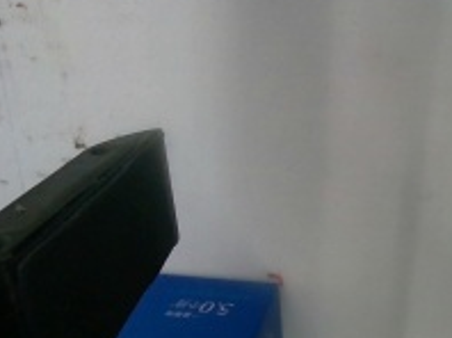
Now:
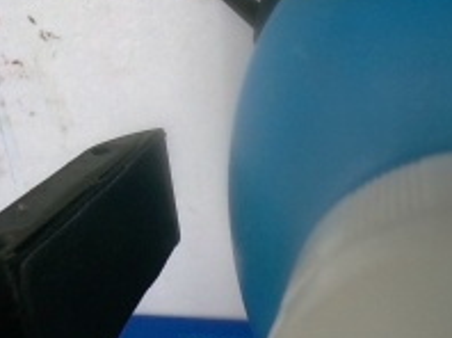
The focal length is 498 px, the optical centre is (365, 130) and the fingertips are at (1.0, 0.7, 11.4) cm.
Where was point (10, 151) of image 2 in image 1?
[9, 97]
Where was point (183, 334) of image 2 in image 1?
[175, 289]
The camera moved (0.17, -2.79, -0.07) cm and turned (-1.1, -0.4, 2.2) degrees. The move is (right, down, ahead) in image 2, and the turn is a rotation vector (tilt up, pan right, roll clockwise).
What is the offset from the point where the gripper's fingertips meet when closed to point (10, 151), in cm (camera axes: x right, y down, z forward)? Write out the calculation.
In image 1: (9, 97)
Lens distortion: small
Corrected for the turn = (9, 97) rotated by (1.1, 0.4, -2.2) degrees = (13, 101)
Disparity in y = 101 - 151 = -50 px
Pixels from centre = 101 - 130 = -29 px
Depth = (focal length · move down - pixels from centre · move ahead) / disparity = (498 · (-2.79) - (-29) · (-0.07)) / (-50) = (-1389.42 - 2.03) / (-50) = -1391.45 / (-50) = 27.8 cm
Right of the camera ≈ -20.1 cm
Down from the camera ≈ 1.2 cm
From the fingertips = (right, down, depth) - fingertips = (-20.1, 1.2, 27.8) - (1.0, 0.7, 11.4) = (-21.1, 0.5, 16.4) cm
Would closing now pinch that exact spot? no
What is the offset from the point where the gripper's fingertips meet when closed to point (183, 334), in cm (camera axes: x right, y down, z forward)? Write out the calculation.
In image 1: (175, 289)
Lens distortion: small
Corrected for the turn = (175, 289) rotated by (1.1, 0.4, -2.2) degrees = (186, 285)
Disparity in y = 285 - 334 = -49 px
Pixels from centre = 285 - 130 = 155 px
Depth = (focal length · move down - pixels from centre · move ahead) / disparity = (498 · (-2.79) - 155 · (-0.07)) / (-49) = (-1389.42 - (-10.85)) / (-49) = -1378.57 / (-49) = 28.1 cm
Right of the camera ≈ -10.4 cm
Down from the camera ≈ 11.7 cm
From the fingertips = (right, down, depth) - fingertips = (-10.4, 11.7, 28.1) - (1.0, 0.7, 11.4) = (-11.4, 11.0, 16.7) cm
Would closing now pinch that exact spot? no
